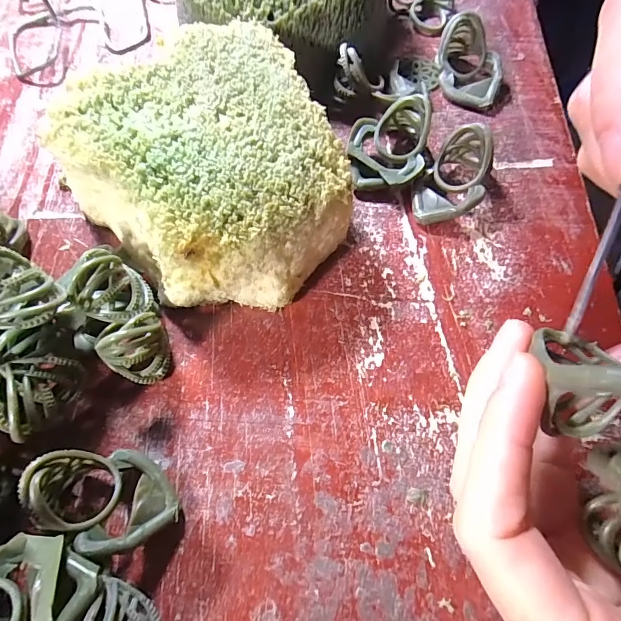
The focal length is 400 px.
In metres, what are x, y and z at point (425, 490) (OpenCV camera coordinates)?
(0.039, 0.061, 0.136)

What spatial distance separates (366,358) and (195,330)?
0.226 ft

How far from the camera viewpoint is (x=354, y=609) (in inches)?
4.86

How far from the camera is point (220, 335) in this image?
15.9 cm

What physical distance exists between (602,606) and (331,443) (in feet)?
0.265

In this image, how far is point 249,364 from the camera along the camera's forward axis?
6.06 inches

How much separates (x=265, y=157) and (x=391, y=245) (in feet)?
0.217

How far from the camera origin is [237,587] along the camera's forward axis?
0.126m

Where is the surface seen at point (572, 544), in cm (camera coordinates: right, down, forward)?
(7.1, 6.3, 10.8)

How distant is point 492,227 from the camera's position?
0.177m

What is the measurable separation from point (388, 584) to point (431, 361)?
75 millimetres

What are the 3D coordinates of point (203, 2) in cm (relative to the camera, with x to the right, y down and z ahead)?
(-4.8, -13.9, 18.0)

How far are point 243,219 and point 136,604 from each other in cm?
12.0

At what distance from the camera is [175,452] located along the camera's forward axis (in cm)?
14.2

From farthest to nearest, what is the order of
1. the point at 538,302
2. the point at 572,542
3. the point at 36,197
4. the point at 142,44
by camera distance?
the point at 142,44 → the point at 36,197 → the point at 538,302 → the point at 572,542

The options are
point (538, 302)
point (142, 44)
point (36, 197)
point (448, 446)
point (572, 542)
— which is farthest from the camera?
point (142, 44)

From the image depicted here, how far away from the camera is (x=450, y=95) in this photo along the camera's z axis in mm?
205

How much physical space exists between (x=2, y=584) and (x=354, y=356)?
0.124 m

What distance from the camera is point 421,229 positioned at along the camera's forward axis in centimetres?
17.7

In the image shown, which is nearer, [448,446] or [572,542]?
[572,542]

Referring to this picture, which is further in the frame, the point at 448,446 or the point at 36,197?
the point at 36,197

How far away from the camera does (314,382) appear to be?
151mm
